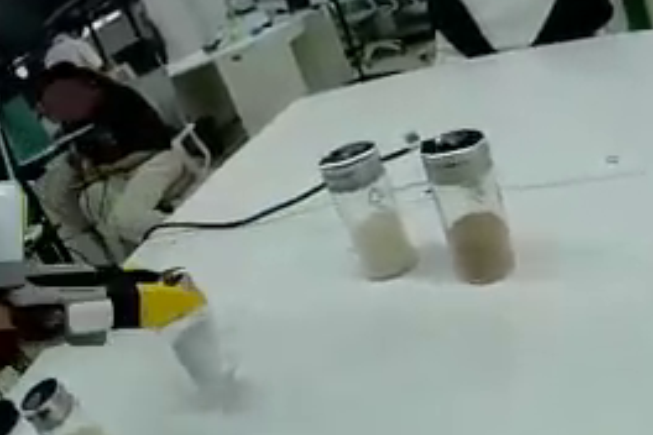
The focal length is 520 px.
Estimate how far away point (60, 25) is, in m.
4.97
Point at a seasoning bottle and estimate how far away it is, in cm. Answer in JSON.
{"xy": [456, 159], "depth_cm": 38.8}
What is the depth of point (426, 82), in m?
1.03
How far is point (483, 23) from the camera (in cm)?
113.5
